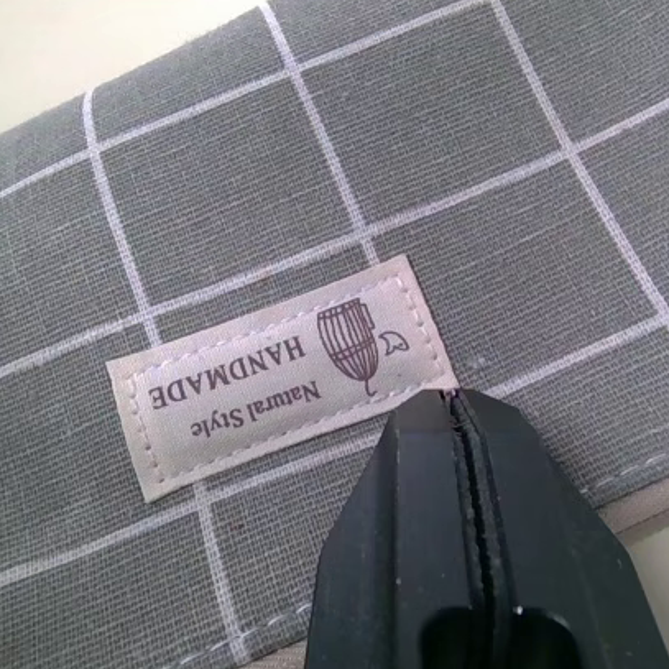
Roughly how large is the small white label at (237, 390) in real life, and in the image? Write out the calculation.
Actual size ~ 5.4 cm
Edges: (125, 433), (432, 318)
Apparent size = sqrt((432 - 125)**2 + (433 - 318)**2) = 328 px
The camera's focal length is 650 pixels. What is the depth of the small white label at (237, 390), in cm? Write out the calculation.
Depth = focal length * actual size / apparent size = 650 * 5.4 / 328 = 10.7 cm
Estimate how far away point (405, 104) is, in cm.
11.7
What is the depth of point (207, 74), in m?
0.126
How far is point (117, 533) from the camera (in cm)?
10.1
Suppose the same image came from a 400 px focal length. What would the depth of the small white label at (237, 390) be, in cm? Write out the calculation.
Depth = focal length * actual size / apparent size = 400 * 5.4 / 328 = 6.6 cm
